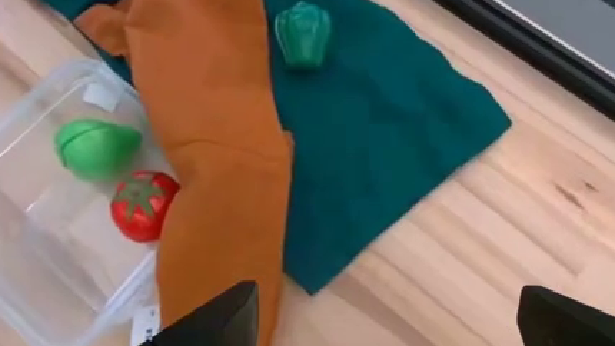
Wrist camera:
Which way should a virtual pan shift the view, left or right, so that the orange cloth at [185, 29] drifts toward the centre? Left.
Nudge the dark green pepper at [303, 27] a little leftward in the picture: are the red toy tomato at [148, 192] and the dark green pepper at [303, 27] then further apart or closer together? Closer together.
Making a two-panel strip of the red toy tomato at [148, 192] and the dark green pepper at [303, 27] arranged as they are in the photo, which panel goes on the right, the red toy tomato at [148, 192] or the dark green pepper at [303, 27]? The dark green pepper.
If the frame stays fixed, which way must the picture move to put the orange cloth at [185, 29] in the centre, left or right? Right.
